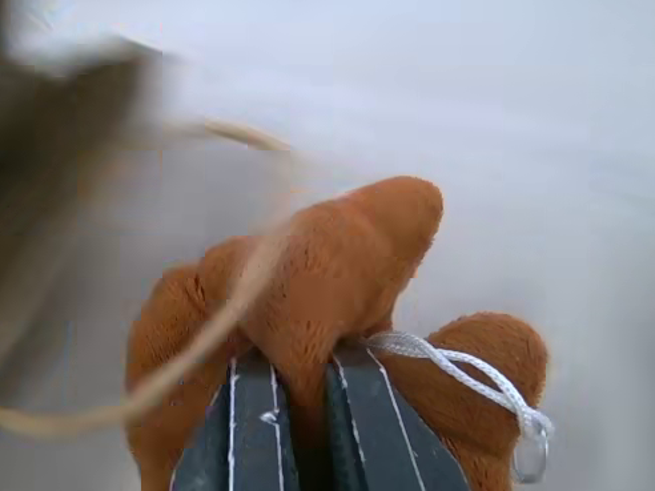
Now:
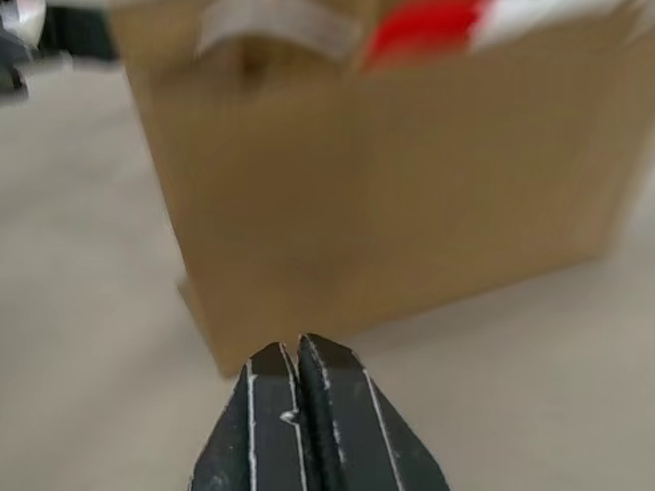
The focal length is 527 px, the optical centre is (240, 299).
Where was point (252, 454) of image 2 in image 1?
on the gripper
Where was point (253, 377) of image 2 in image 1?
on the gripper
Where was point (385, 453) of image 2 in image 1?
on the gripper
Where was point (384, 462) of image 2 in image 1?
on the gripper
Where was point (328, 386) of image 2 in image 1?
on the gripper
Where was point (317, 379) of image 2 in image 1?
on the gripper
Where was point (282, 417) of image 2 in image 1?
on the gripper
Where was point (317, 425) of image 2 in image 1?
on the gripper
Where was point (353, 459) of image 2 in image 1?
on the gripper
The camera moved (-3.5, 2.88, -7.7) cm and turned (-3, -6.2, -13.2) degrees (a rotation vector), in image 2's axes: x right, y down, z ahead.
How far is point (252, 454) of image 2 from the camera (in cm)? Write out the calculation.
Match in image 1: it moves with the camera, so can't triangulate
Depth ≈ 6.4 cm
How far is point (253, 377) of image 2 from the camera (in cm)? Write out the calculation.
Match in image 1: it moves with the camera, so can't triangulate
Depth ≈ 7.6 cm
